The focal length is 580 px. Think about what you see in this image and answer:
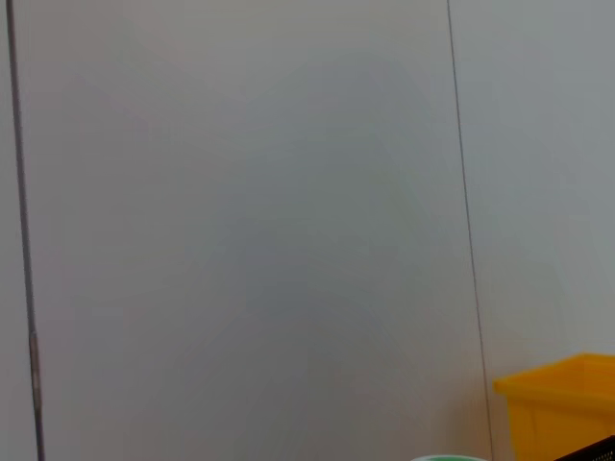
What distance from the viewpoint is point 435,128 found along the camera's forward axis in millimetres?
561

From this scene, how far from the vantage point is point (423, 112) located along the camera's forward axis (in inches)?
21.79

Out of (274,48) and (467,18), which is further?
(467,18)

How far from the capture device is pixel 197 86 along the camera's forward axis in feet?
1.422

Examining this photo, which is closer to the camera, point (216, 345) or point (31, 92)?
point (31, 92)

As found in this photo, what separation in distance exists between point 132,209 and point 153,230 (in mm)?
20

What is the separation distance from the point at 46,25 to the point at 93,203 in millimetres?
118

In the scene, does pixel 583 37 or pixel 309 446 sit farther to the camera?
pixel 583 37

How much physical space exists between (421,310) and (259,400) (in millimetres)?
176

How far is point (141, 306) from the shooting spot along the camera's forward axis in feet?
1.307

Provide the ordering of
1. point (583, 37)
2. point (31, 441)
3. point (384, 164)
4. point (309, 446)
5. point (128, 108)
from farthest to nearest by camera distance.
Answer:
point (583, 37), point (384, 164), point (309, 446), point (128, 108), point (31, 441)

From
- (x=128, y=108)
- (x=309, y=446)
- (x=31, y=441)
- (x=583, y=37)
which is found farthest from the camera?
(x=583, y=37)

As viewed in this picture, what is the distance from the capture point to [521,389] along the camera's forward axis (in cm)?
47.8

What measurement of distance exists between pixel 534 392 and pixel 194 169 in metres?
0.317

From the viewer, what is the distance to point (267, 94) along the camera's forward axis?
0.464 meters

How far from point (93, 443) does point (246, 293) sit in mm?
142

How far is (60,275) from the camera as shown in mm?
373

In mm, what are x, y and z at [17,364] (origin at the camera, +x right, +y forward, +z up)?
(-170, 355, -79)

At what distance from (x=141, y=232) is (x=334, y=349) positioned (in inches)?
7.16

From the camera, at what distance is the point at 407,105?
544 mm

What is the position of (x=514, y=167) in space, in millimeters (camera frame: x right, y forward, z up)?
(224, 617, 68)

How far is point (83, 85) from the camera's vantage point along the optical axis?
0.390 meters

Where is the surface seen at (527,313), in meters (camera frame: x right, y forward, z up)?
(0.233, 0.609, -0.083)
